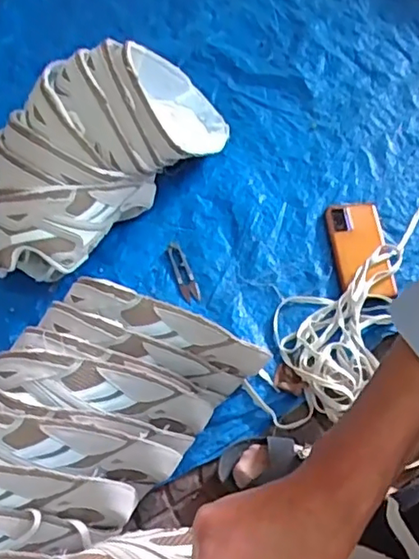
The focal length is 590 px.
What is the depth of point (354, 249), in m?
0.829
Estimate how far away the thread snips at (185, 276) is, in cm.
82.2
